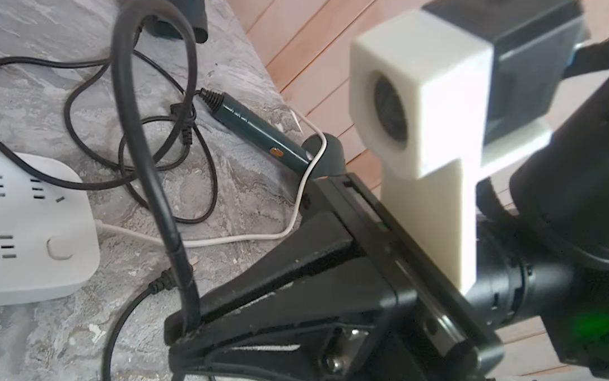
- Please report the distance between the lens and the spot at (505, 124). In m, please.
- Roughly 0.114 m.
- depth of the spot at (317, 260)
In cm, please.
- 14.6 cm from the camera.
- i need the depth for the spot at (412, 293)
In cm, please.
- About 13.7 cm.
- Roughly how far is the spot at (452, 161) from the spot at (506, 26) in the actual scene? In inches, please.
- 1.2 in
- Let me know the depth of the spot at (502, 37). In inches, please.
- I'd estimate 4.0 in.
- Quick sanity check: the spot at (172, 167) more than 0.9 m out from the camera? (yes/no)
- No.
